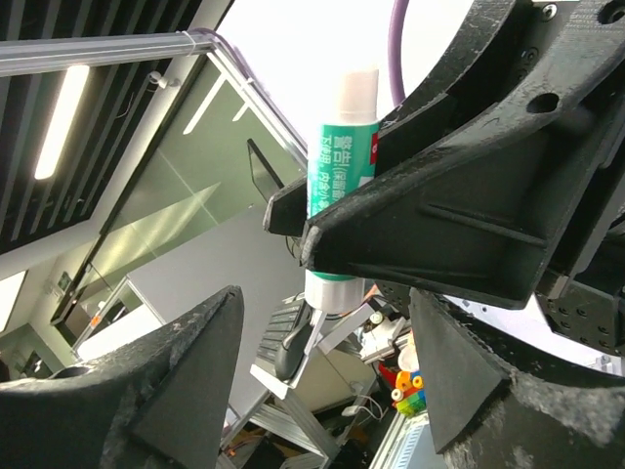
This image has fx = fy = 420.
How far must I translate sideways so my jaws align with the glue stick @ (x=343, y=142)? In inches, please. Format: JSON Count left as positive. -> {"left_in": -0.2}
How far ahead of your fingertips is the glue stick @ (x=343, y=142), counting only the way the gripper faces? In inches, please. Format: JSON -> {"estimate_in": 0.4}
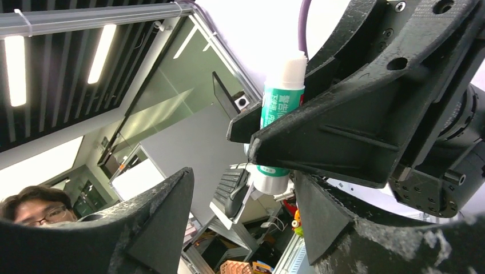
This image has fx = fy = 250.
How far must I translate sideways so my jaws align with the glue stick @ (x=285, y=77)? In inches, please. Format: JSON Use signs: + is left. -> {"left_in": -0.8}
How far ahead of your fingertips is the glue stick @ (x=285, y=77), counting only the way the gripper faces? In inches, please. Format: JSON -> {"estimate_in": 0.4}
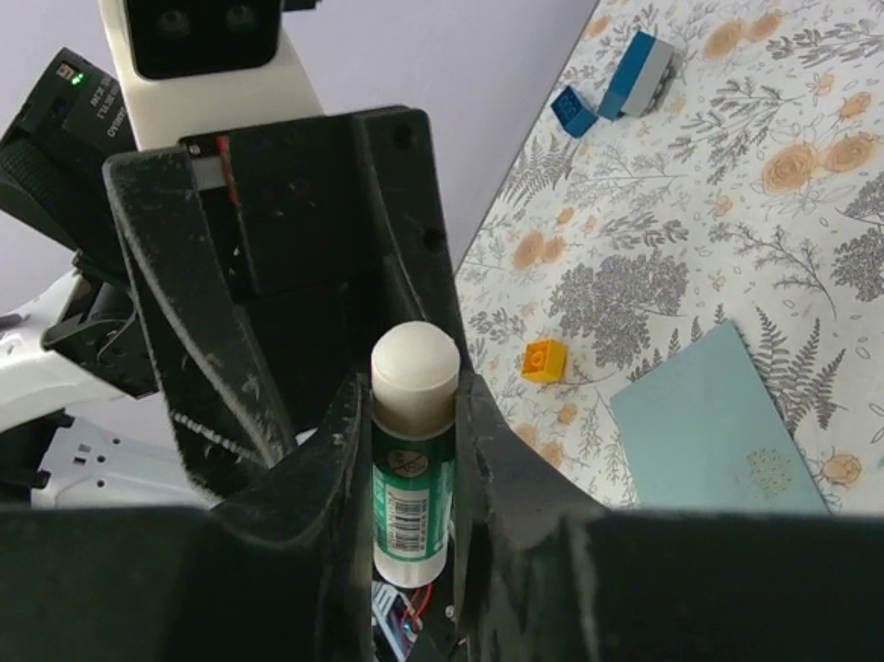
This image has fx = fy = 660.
How far must I translate sideways so my jaws align with the yellow block @ (x=545, y=352)? In inches, please. Format: JSON Count left as positive. -> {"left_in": -4.3}
How far ahead of your fingertips is the yellow block @ (x=545, y=352), counting only the way the gripper faces? In inches, please. Format: JSON -> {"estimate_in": 10.1}
